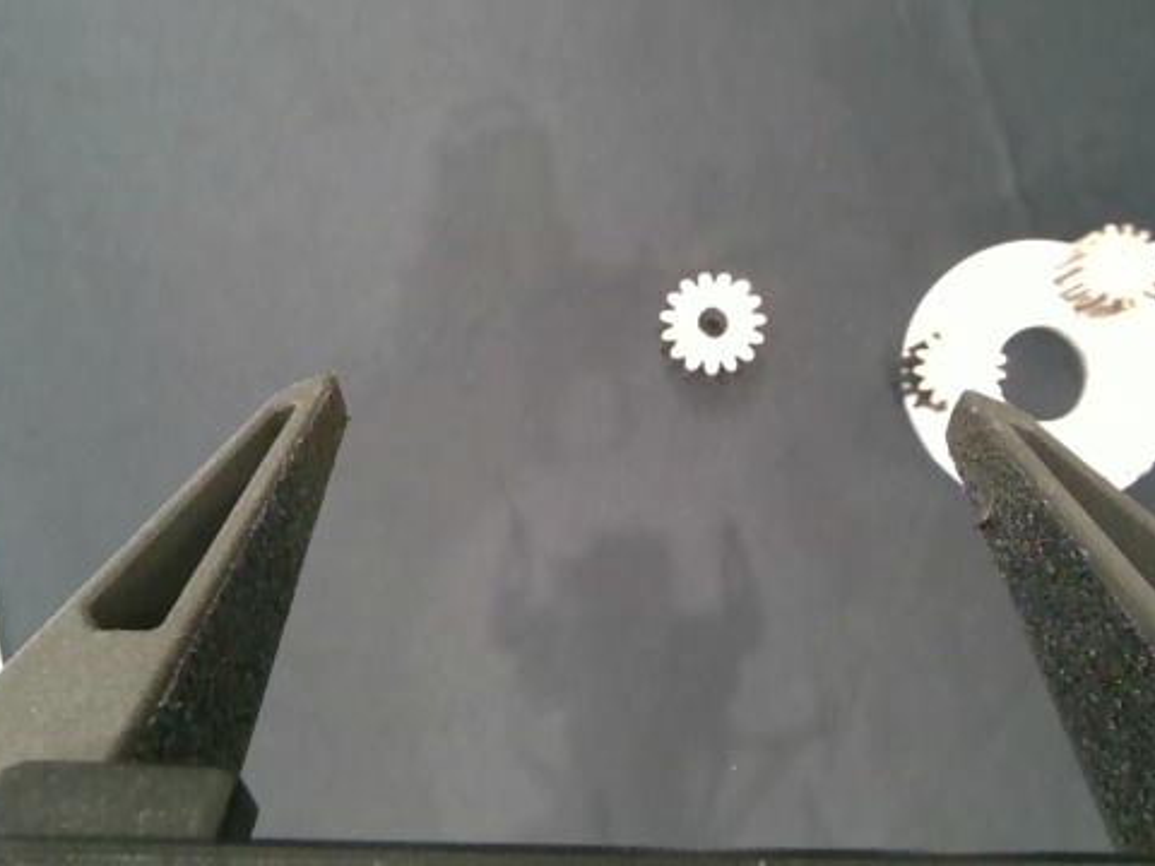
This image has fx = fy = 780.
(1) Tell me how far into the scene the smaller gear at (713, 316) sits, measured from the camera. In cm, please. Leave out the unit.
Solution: 40.0
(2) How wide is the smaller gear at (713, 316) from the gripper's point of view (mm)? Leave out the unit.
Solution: 50
